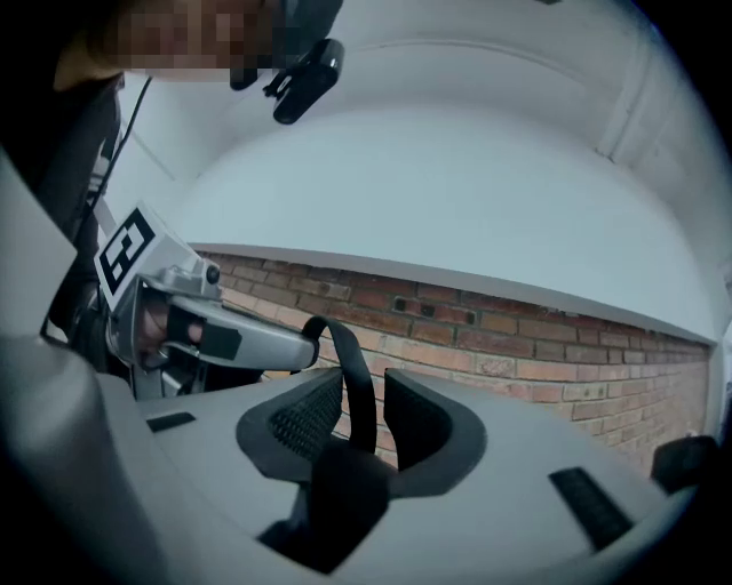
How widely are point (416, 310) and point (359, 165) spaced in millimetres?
542

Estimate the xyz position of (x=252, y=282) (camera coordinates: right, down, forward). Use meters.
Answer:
(-0.447, -0.015, 0.633)

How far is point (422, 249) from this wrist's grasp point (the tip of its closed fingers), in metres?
0.325

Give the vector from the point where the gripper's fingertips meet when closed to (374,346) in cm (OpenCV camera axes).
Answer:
(3.9, 10.7, 33.4)

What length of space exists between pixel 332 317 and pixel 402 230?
0.309 metres

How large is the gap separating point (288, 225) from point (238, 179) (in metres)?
0.769

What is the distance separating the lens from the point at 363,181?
0.508 meters

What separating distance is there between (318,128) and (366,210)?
81.5 centimetres

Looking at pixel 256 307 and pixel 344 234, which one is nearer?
pixel 344 234

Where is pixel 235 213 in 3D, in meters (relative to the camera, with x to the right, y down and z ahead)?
(-0.570, -0.330, 0.637)

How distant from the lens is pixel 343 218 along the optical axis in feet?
1.489

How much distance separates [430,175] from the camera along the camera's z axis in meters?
0.462

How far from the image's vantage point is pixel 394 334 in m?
0.444

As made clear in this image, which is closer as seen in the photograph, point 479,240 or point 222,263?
point 479,240

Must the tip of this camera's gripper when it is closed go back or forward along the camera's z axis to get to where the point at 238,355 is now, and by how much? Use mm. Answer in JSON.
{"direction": "back", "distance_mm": 20}

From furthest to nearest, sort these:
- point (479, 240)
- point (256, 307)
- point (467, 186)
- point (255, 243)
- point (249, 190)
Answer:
point (249, 190) > point (256, 307) > point (255, 243) > point (467, 186) > point (479, 240)

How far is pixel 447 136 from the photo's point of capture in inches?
21.90

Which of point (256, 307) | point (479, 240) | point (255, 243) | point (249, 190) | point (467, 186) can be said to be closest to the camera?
point (479, 240)

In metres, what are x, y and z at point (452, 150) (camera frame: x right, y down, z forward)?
(0.340, -0.516, 0.507)

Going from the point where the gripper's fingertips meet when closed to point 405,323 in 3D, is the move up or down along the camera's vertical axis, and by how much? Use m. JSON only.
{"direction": "down", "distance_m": 0.047}

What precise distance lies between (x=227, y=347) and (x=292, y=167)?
868mm

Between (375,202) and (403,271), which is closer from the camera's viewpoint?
(403,271)

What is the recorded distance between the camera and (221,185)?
0.885m

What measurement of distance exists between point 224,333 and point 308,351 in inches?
2.13

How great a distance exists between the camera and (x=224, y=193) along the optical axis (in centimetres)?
79.2

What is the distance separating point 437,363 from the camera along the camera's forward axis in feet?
1.277

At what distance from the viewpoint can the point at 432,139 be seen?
1.828 feet
